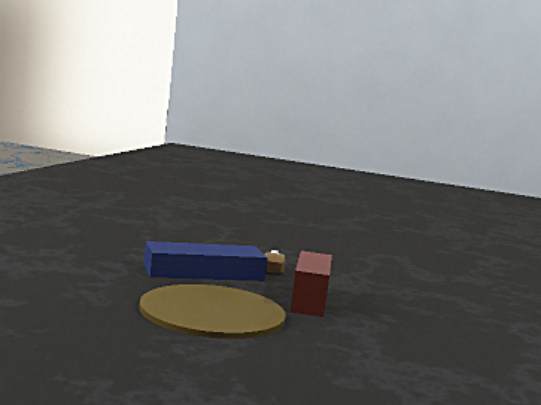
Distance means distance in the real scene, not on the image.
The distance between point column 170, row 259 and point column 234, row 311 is 91 mm.
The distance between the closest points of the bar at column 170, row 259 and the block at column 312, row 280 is 27 mm.
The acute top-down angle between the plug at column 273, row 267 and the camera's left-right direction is 90°.
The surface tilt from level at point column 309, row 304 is 90°.
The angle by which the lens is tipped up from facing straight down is 80°.
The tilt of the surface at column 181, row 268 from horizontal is 90°.
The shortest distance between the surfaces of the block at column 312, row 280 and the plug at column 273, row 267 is 32 mm.
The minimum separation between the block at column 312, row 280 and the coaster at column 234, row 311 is 7 mm.
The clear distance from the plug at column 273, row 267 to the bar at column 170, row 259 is 5 mm.
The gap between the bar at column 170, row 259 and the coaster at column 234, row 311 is 26 mm.
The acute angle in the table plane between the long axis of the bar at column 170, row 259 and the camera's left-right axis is 17°.
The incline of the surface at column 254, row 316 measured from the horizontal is 0°.
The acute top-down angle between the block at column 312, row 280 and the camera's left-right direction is 84°.
